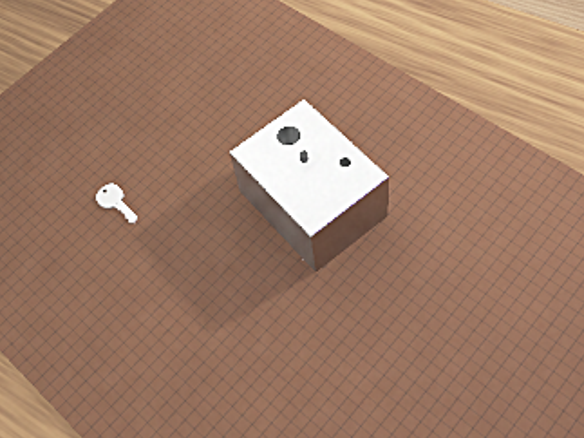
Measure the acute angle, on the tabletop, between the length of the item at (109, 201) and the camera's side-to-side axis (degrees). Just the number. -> 46
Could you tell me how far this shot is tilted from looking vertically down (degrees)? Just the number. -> 29
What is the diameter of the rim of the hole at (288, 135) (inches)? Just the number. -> 0.8
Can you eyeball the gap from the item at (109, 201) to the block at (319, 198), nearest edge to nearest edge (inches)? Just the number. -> 3.6
